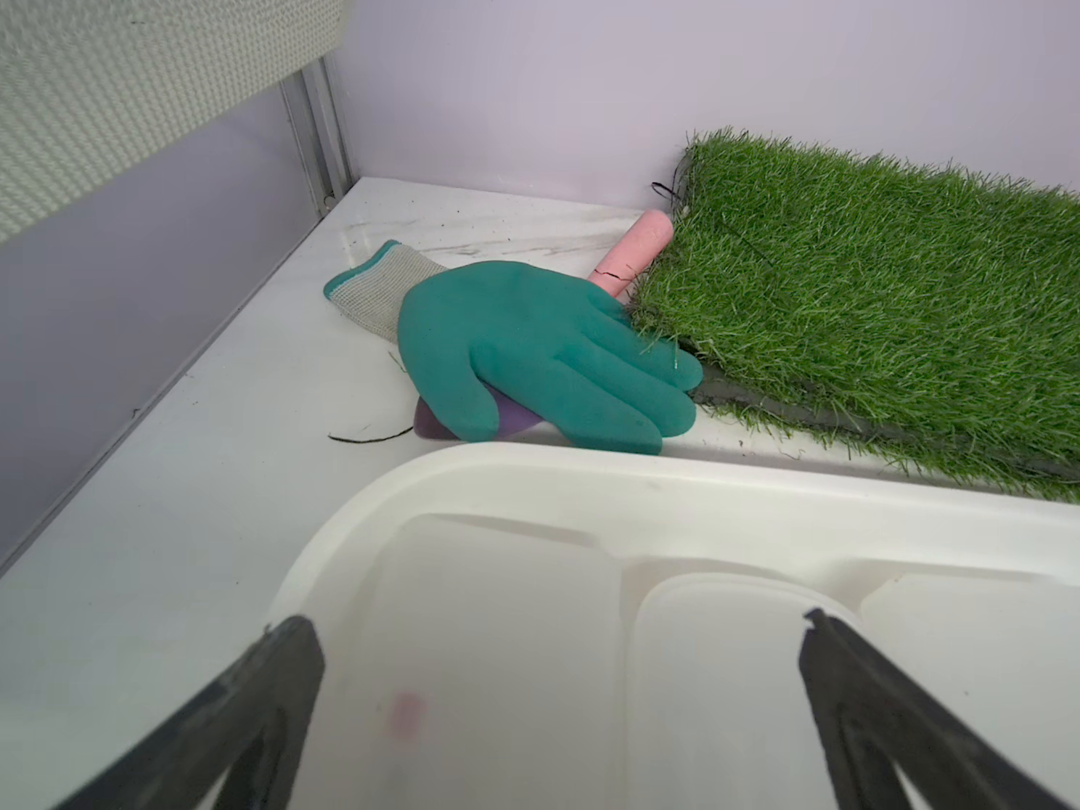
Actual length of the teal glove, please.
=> close to 15.6cm
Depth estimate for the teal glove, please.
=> It's roughly 26.4cm from the lens.
